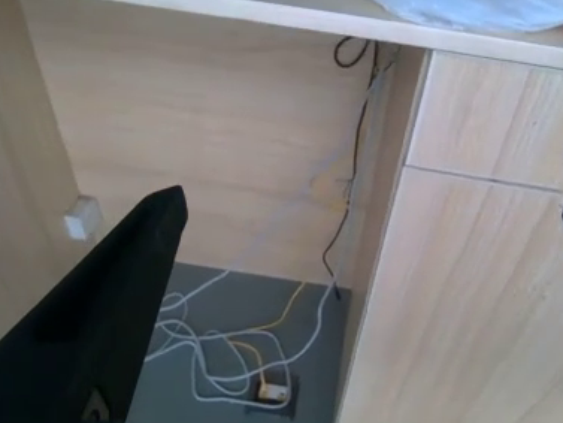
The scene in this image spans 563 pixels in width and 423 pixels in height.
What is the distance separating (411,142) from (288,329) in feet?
2.930

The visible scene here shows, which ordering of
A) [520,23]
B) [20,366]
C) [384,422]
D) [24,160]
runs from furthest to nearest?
[24,160], [384,422], [520,23], [20,366]

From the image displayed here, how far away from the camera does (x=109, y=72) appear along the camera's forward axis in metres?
1.098

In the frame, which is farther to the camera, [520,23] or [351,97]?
[351,97]

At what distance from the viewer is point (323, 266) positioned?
4.436 ft

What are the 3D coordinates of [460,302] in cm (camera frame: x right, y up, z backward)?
(23.9, -12.1, -63.1)

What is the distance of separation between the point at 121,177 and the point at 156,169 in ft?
0.331

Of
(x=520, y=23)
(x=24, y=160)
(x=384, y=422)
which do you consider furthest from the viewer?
(x=24, y=160)

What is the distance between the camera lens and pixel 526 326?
2.093 ft

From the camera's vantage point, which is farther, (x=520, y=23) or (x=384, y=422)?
(x=384, y=422)

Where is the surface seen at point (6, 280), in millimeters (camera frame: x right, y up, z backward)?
(-586, -150, -1155)

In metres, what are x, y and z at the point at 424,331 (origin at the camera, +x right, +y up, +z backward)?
(0.207, -0.171, -0.686)

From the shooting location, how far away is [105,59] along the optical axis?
1.078 m

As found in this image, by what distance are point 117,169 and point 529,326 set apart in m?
1.008

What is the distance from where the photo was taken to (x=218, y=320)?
1320 mm

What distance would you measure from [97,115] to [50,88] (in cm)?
10.7

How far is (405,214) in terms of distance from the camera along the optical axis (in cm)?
54.7

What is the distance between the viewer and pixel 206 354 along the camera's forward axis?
1259mm

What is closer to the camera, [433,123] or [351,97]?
[433,123]

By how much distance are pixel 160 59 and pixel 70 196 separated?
46.6cm

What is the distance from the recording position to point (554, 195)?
0.489 metres

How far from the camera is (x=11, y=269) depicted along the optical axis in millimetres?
1157

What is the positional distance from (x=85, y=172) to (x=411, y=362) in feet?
3.083
